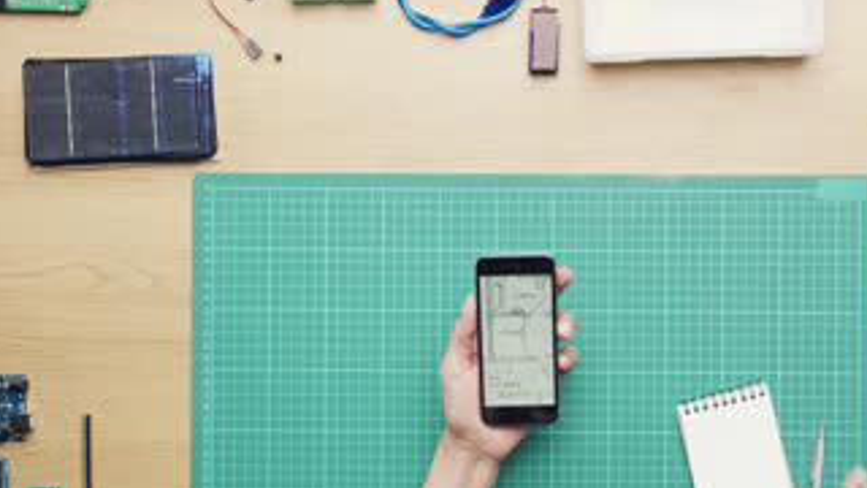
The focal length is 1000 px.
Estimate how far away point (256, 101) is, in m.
0.88
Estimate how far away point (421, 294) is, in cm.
87.9
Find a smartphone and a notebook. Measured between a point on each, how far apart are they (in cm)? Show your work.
Smartphone: pixel (518, 340), depth ≈ 82.7 cm
Notebook: pixel (738, 470), depth ≈ 86.3 cm
Gap across the image ≈ 22.0 cm
Depth gap = 86.3 − 82.7 = 3.6 cm
Total distance = √(gap across the image² + depth gap²) = √(22.0² + 3.6²) = 22.3 cm
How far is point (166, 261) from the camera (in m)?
0.88
